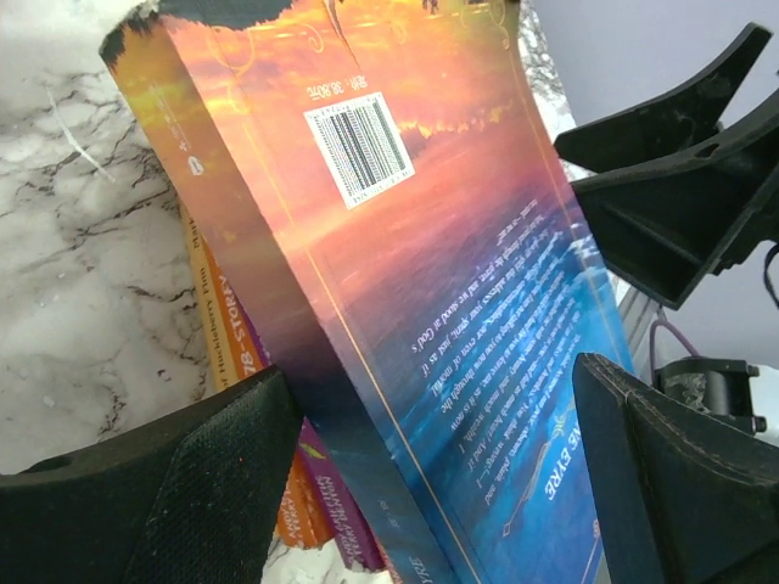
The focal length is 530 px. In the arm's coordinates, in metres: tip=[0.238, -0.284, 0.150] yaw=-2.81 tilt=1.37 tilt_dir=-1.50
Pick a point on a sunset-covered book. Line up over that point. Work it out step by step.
Sunset-covered book: pixel (337, 114)
Where the gripper would land: (440, 364)
Error right in the picture ~ -0.051 m
Error up in the picture ~ 0.049 m
Picture right, in the arm's axes = (cos(yaw), sin(yaw)) = (cos(-2.81), sin(-2.81)) = (-0.946, -0.326)
Picture up, in the arm's axes = (-sin(yaw), cos(yaw)) = (0.326, -0.946)
Move = error right * picture right + error up * picture up = -0.051 * (-0.946, -0.326) + 0.049 * (0.326, -0.946) = (0.064, -0.030) m
Goal = tip + move = (0.238, -0.284) + (0.064, -0.030) = (0.302, -0.314) m
Distance to move = sqrt(0.064**2 + (-0.030)**2) = 0.071 m
Lined up before moving (within 0.02 m)? 0.071 >= 0.02, so no
